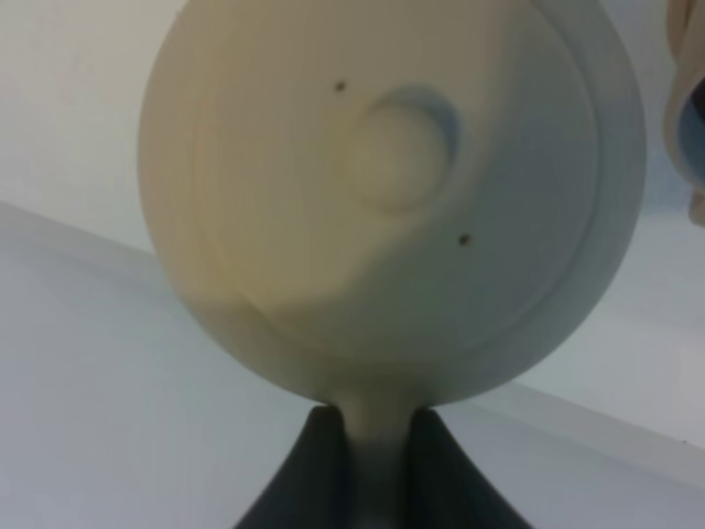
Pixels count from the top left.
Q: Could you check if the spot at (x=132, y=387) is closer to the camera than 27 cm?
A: No
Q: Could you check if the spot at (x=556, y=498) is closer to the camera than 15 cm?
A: No
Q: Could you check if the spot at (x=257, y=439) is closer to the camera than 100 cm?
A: Yes
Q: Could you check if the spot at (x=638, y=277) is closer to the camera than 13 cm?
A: No
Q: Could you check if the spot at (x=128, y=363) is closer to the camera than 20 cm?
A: No
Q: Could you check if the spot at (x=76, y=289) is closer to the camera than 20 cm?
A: No
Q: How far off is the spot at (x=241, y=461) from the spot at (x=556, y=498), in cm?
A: 19.4 cm
